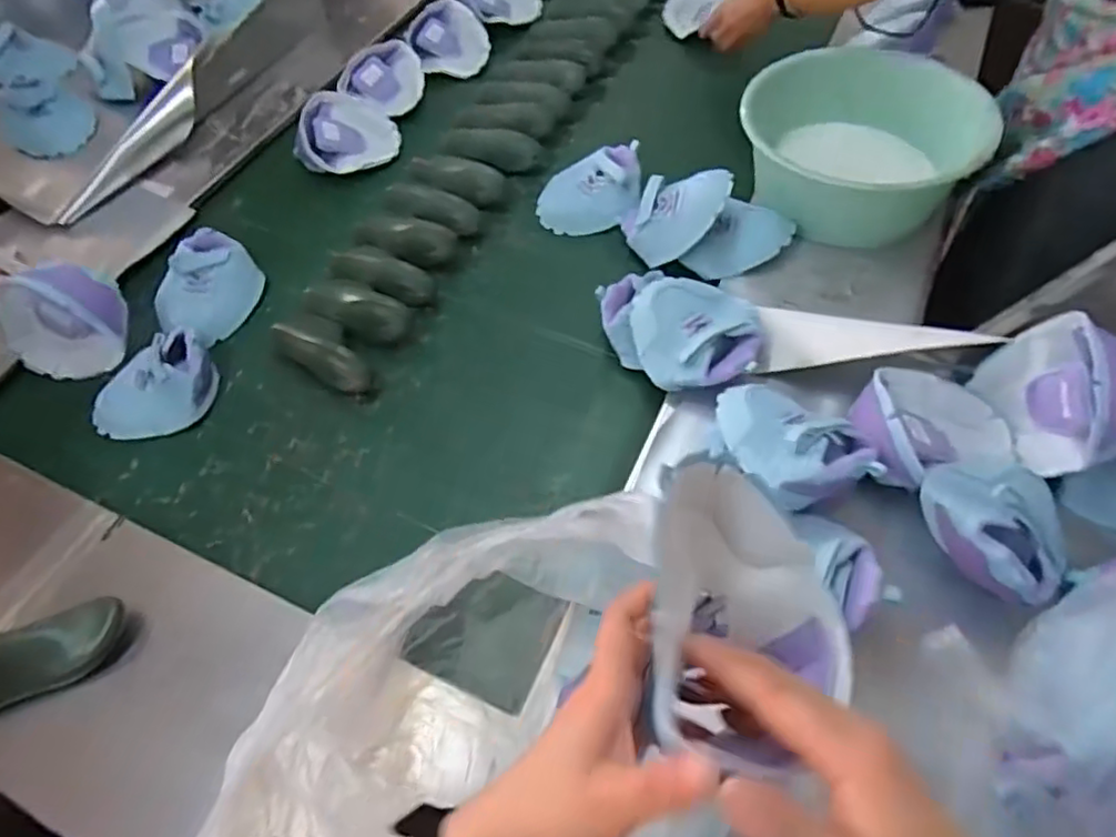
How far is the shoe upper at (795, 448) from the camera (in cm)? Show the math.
Edges: (731, 386), (838, 492)
Real size: about 14.8 cm
Size in the image = sqrt((838 - 731)^2 + (492 - 386)^2) = 151 px
Focal length: about 690 px
Depth = focal length * real size / size in the image = 690 * 14.8 / 151 = 67.6 cm
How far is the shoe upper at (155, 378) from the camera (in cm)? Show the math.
Edges: (103, 436), (198, 340)
Real size: about 16.4 cm
Size in the image = sqrt((198 - 103)^2 + (436 - 340)^2) = 135 px
Depth = focal length * real size / size in the image = 690 * 16.4 / 135 = 83.8 cm
